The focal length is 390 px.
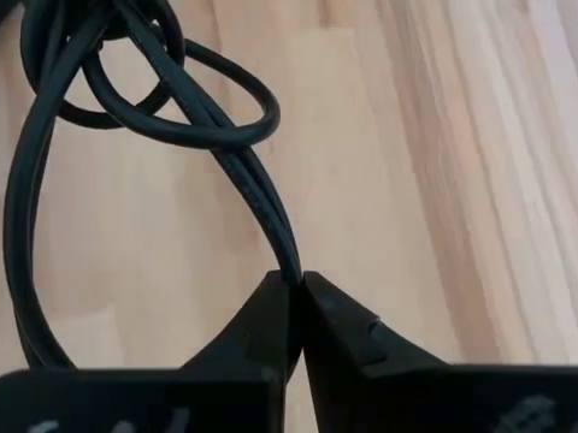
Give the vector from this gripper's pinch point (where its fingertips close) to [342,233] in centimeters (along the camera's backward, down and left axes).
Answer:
(-14.4, -0.8, -3.2)

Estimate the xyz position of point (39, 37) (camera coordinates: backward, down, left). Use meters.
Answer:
(-0.090, -0.044, 0.061)

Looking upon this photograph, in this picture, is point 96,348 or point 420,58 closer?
point 96,348

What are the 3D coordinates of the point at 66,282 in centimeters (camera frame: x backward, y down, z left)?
(-21.8, 3.8, 13.0)

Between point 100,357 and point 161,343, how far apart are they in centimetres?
3.5

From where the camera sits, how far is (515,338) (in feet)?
0.869

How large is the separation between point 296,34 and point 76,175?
173 millimetres

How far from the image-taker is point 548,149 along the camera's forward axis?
0.955 ft

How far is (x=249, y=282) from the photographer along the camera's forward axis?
0.781 ft

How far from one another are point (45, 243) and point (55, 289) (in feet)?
0.091

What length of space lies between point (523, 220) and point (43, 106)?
292 millimetres

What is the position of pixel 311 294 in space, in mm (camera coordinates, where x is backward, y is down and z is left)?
(-89, 18, -5)

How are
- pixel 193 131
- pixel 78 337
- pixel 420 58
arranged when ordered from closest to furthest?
pixel 193 131, pixel 78 337, pixel 420 58

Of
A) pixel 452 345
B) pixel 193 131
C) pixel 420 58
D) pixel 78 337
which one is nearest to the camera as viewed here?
pixel 193 131

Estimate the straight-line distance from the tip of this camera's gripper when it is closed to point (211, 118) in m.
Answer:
0.051

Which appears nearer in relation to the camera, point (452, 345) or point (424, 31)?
point (452, 345)

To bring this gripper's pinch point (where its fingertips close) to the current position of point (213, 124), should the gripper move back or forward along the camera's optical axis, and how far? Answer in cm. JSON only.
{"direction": "back", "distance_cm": 2.0}

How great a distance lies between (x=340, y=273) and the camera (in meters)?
0.249

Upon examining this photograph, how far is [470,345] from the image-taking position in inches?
10.17

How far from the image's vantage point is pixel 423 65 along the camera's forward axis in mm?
283

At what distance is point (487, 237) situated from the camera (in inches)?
10.71

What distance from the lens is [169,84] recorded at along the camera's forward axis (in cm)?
8.8

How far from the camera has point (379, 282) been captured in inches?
9.98

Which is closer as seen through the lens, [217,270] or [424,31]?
[217,270]

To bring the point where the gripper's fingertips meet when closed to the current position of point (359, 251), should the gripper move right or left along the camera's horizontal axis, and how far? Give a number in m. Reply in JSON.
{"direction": "right", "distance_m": 0.042}

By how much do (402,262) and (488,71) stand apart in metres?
0.156
